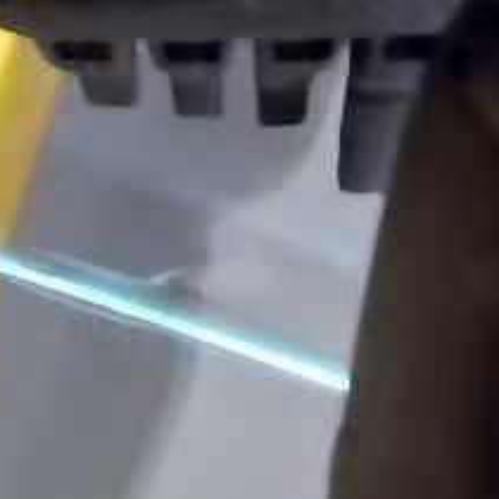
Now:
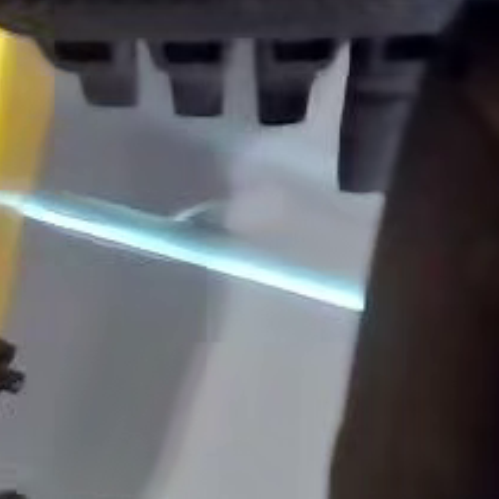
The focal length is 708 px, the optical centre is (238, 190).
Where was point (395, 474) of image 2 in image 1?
on the gripper
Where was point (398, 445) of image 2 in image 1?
on the gripper
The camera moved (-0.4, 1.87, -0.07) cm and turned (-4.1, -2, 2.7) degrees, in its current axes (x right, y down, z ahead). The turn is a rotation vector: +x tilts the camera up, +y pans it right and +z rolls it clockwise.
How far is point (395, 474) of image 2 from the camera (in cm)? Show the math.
Match in image 1: it moves with the camera, so can't triangulate
Estimated depth ≈ 6.5 cm
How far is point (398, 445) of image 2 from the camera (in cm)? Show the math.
Match in image 1: it moves with the camera, so can't triangulate
Estimated depth ≈ 6.5 cm
